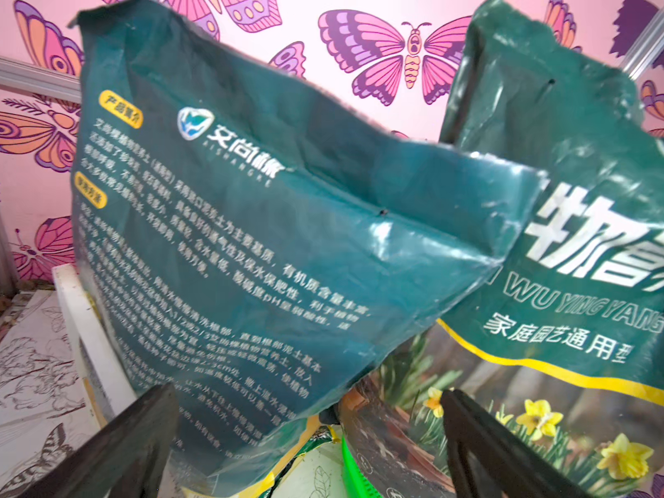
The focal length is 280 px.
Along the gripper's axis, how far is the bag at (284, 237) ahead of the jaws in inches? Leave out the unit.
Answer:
1.3
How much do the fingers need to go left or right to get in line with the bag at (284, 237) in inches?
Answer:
0.4 to the left
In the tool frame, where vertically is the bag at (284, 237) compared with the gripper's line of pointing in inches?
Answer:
1.7 up
